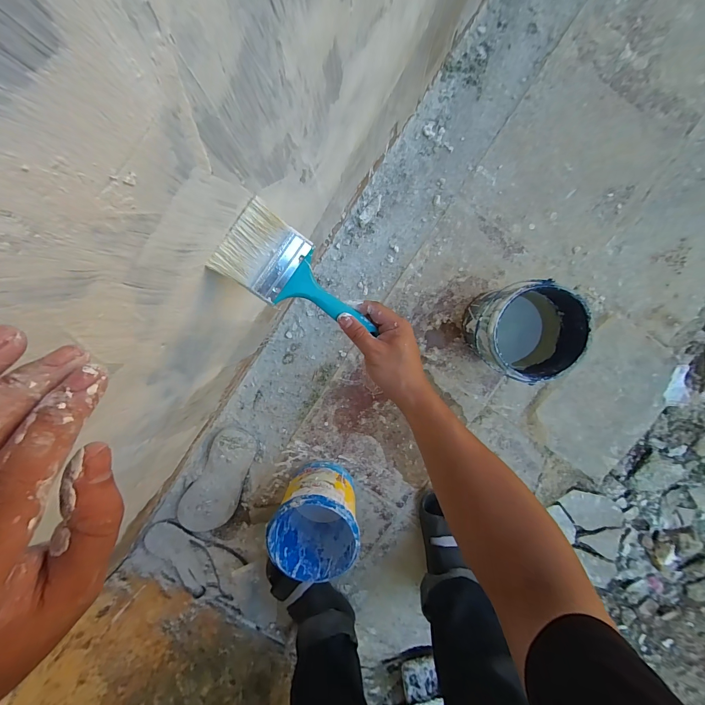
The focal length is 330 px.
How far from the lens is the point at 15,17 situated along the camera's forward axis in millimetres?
110

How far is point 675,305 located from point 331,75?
0.774 metres

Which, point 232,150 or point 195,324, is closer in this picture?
point 232,150

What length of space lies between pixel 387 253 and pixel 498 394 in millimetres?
378

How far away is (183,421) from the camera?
0.523 m

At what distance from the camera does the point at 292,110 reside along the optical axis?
11.08 inches

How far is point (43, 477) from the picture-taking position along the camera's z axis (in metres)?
0.102

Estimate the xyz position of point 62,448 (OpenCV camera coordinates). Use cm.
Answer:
(-9.3, 3.1, 10.6)

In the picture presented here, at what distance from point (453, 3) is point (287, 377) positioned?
0.661 metres

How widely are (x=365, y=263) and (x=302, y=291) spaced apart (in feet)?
1.192

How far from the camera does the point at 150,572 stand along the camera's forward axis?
0.769 meters

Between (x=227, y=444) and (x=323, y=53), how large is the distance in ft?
2.181

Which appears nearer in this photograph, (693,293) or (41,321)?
(41,321)

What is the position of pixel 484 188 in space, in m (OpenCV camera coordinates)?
(0.255, -0.317, 0.641)

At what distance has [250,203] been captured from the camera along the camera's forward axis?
0.306 metres

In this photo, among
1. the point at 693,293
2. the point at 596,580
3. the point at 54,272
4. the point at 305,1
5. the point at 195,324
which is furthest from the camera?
the point at 596,580

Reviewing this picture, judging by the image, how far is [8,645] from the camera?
0.101 meters

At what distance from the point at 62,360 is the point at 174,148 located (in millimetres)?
147

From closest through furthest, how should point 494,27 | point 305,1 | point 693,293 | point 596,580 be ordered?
1. point 305,1
2. point 494,27
3. point 693,293
4. point 596,580

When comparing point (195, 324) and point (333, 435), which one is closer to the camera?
point (195, 324)

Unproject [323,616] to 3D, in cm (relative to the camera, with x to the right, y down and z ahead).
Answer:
(-6.2, 56.5, 70.9)

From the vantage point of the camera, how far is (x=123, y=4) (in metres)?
0.134

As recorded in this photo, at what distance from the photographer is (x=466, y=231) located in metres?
0.653
